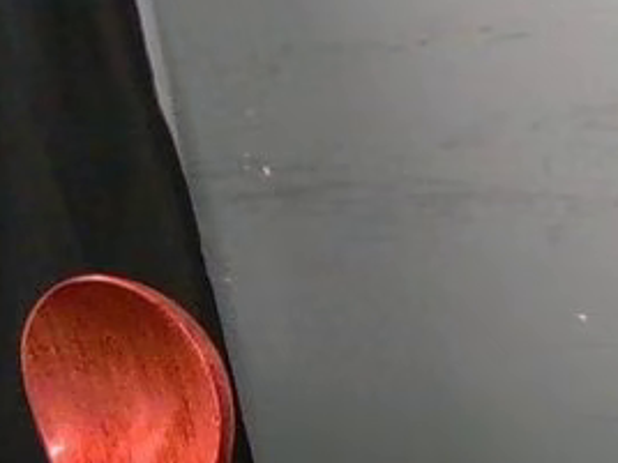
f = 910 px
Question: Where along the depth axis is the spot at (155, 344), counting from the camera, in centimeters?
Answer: 23.3 cm

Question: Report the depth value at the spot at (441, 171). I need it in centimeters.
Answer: 78.1 cm

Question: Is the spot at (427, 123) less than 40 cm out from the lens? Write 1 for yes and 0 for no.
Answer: 0

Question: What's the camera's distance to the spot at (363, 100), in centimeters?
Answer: 81.5 cm

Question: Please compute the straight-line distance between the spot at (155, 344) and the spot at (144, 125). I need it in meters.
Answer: 0.738 m

